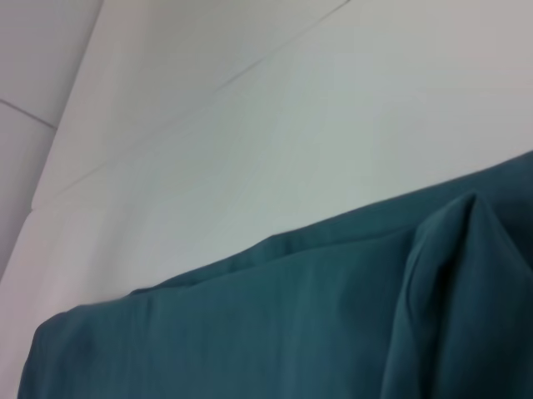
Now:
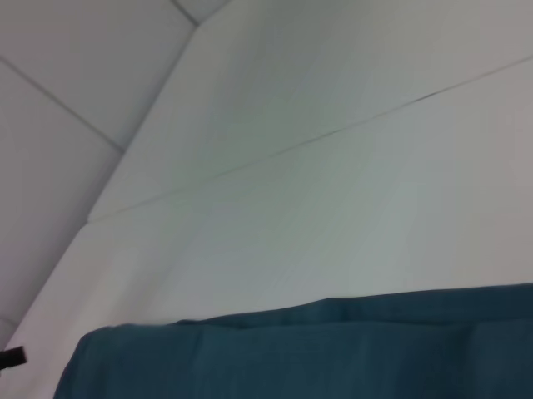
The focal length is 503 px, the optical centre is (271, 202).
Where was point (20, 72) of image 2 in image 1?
out of view
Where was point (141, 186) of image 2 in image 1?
[77, 161]
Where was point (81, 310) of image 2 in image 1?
[39, 300]
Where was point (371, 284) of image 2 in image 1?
[310, 212]
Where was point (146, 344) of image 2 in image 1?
[101, 321]
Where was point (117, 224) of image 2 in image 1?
[60, 206]
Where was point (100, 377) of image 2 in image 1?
[60, 364]
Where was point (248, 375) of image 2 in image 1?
[203, 331]
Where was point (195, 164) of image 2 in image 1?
[125, 126]
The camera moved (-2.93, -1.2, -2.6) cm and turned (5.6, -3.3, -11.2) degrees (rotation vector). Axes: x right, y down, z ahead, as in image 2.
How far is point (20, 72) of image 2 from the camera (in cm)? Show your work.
Same point in image 1: out of view, so can't triangulate
Depth ~ 93.8 cm
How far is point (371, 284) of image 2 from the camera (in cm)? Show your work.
Same point in image 1: (310, 212)
Lens distortion: small
Without the rotation = (310, 212) rotated by (-5.6, 3.3, 11.2) degrees = (332, 272)
Shift in x = 332 - 371 = -39 px
Pixels from centre = 332 - 271 = 61 px
Depth = (focal length * move right - pixels from centre * move ahead) / shift = (503 * (-2.93) - 61 * (-2.6)) / (-39) = (-1473.79 - (-158.6)) / (-39) = -1315.19 / (-39) = 33.7 cm
